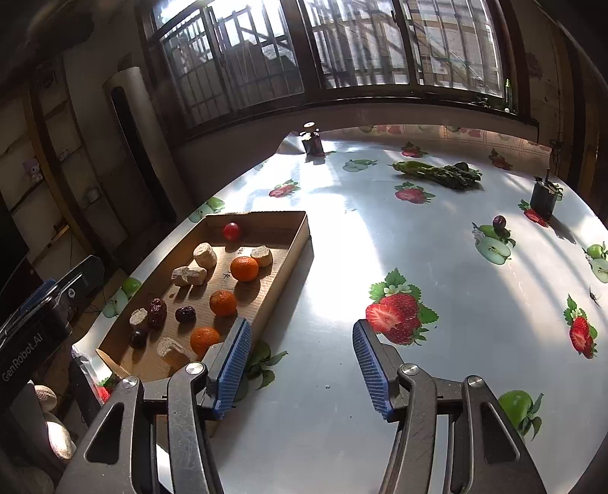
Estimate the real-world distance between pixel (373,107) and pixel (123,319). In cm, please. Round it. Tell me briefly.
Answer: 135 cm or so.
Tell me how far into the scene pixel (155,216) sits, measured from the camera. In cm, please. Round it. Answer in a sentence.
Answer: It's about 174 cm away.
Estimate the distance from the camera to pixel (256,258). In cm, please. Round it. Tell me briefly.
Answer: Maybe 30 cm.
